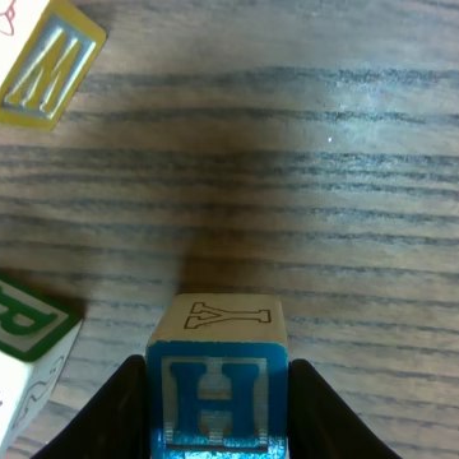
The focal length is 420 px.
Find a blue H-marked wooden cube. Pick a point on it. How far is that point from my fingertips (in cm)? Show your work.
Where the fingertips would meet: at (228, 380), depth ≈ 9.5 cm
Blue H-marked wooden cube: at (217, 344), depth ≈ 8.1 cm
Forward = object depth - fingertip depth = 8.1 - 9.5 = -1.4 cm
Right of the fingertips ≈ -0.2 cm
Down from the fingertips ≈ -1.2 cm
Distance = √(forward² + right² + down²) = √((-1.4)² + (-0.2)² + (-1.2)²) = 1.9 cm
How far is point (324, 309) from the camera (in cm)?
11.4
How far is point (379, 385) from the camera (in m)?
0.117
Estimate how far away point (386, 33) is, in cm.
10.1
